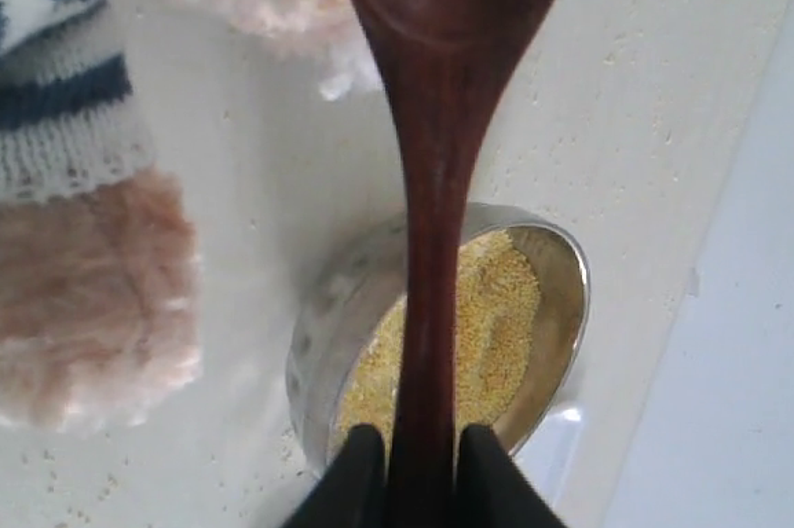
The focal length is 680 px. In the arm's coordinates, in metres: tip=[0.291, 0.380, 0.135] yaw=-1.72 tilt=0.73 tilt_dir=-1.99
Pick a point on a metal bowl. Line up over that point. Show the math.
Metal bowl: pixel (361, 285)
Going straight down, the gripper lands at: (116, 211)
Offset right in the image ≈ 0.057 m
Offset up in the image ≈ -0.025 m
Image right, in the arm's axes = (cos(yaw), sin(yaw)) = (cos(-1.72), sin(-1.72)) = (-0.149, -0.989)
Image up, in the arm's axes = (-sin(yaw), cos(yaw)) = (0.989, -0.149)
Move = offset right × image right + offset up × image up = 0.057 × (-0.149, -0.989) + (-0.025) × (0.989, -0.149) = (-0.033, -0.053) m
New position = tip + move = (0.291, 0.380) + (-0.033, -0.053) = (0.258, 0.327) m
Distance to move = √((-0.033)² + (-0.053)²) = 0.062 m
Lined up to begin with (within 0.02 m)? 0.062 ≥ 0.02, so no
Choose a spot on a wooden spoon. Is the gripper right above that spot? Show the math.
Wooden spoon: pixel (449, 48)
Going straight down, the gripper lands at: (116, 211)
Offset right in the image ≈ 0.019 m
Offset up in the image ≈ 0.067 m
Image right, in the arm's axes = (cos(yaw), sin(yaw)) = (cos(-1.72), sin(-1.72)) = (-0.149, -0.989)
Image up, in the arm's axes = (-sin(yaw), cos(yaw)) = (0.989, -0.149)
Move = offset right × image right + offset up × image up = 0.019 × (-0.149, -0.989) + 0.067 × (0.989, -0.149) = (0.063, -0.029) m
New position = tip + move = (0.291, 0.380) + (0.063, -0.029) = (0.354, 0.351) m
Distance to move = √(0.063² + (-0.029)²) = 0.069 m
Lined up (within 0.02 m)? 0.069 ≥ 0.02, so no
